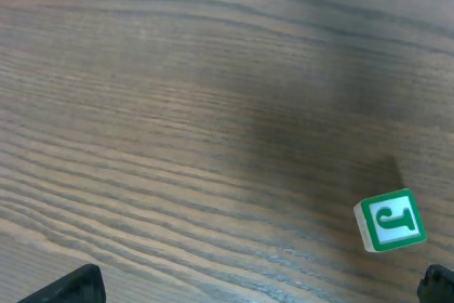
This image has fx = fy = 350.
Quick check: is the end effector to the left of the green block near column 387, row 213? yes
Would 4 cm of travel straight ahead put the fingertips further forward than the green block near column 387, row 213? no
